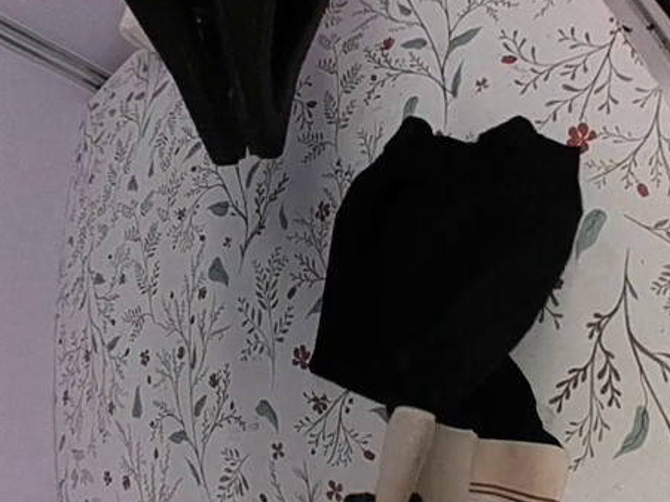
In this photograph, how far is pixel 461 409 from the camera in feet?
0.818

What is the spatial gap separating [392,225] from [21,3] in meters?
0.736

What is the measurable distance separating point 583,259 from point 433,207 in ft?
0.314

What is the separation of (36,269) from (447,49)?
1.956 ft

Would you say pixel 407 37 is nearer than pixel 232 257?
Yes

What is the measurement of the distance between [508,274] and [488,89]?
12.9cm

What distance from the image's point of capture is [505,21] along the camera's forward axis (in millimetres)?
314

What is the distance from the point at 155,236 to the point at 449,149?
1.060 feet

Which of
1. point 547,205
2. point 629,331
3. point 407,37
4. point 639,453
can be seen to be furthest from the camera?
point 407,37

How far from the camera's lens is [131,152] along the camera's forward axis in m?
0.596

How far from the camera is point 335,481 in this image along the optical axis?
29.8 cm

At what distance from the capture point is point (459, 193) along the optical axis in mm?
292

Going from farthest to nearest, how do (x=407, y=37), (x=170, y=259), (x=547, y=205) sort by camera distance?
(x=170, y=259) → (x=407, y=37) → (x=547, y=205)

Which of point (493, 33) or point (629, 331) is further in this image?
point (493, 33)

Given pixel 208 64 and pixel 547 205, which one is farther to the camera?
pixel 547 205

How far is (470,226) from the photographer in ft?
0.922

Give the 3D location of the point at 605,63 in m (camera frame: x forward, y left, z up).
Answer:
(0.262, -0.161, 0.116)

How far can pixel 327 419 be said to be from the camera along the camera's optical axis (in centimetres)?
31.5

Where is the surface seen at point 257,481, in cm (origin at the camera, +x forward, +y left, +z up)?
(33.6, 5.8, -16.5)

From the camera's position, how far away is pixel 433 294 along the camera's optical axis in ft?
0.926

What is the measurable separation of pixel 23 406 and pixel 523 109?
63.1cm

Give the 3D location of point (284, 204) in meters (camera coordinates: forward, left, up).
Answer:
(0.394, 0.039, 0.036)

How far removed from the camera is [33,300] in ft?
1.979
